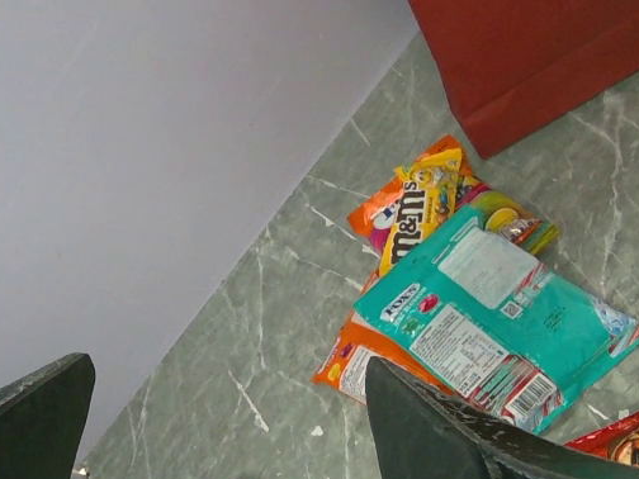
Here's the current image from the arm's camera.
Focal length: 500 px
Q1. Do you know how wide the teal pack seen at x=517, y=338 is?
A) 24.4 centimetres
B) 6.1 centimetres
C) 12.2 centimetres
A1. C) 12.2 centimetres

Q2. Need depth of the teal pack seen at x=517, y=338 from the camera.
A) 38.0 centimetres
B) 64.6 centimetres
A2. A) 38.0 centimetres

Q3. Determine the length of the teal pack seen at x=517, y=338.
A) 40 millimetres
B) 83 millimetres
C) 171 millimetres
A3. C) 171 millimetres

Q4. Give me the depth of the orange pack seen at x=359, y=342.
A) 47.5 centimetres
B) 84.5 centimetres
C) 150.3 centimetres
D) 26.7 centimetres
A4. A) 47.5 centimetres

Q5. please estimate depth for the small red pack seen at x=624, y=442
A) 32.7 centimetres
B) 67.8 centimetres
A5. A) 32.7 centimetres

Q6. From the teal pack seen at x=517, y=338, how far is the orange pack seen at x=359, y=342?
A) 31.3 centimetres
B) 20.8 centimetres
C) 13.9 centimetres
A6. C) 13.9 centimetres

